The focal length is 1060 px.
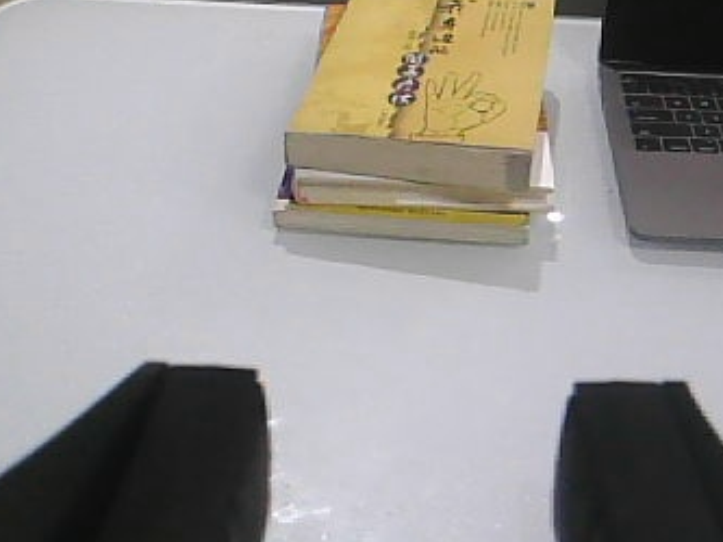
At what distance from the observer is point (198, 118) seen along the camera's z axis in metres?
0.739

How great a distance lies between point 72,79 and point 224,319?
0.941 ft

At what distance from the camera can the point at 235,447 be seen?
0.339 feet

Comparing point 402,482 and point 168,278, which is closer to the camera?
point 402,482

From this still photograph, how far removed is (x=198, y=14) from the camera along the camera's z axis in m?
0.855

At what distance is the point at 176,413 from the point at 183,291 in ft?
1.643

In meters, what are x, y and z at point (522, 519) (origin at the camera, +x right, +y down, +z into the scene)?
(0.073, 0.112, 0.486)

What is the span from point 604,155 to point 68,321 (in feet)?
1.176

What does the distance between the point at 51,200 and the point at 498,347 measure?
0.962ft

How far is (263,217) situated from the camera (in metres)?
0.655

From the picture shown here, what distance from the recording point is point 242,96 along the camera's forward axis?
2.500ft

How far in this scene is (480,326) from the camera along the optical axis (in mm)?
582

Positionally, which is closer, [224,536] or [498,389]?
[224,536]

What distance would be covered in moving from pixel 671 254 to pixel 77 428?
568 millimetres

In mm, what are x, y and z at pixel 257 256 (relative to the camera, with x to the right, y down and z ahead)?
(-61, -8, 627)

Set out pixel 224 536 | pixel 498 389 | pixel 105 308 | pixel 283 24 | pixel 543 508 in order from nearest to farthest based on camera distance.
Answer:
pixel 224 536 < pixel 543 508 < pixel 498 389 < pixel 105 308 < pixel 283 24

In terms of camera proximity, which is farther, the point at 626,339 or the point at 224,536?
the point at 626,339

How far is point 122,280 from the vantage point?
61.0cm

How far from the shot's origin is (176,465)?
10.1 cm

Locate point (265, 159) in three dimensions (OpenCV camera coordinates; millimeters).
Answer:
(-63, -74, 701)

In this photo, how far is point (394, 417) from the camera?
0.533 m

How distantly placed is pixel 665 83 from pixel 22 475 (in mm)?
730

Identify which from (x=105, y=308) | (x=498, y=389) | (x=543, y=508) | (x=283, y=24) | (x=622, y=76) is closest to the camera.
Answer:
(x=543, y=508)
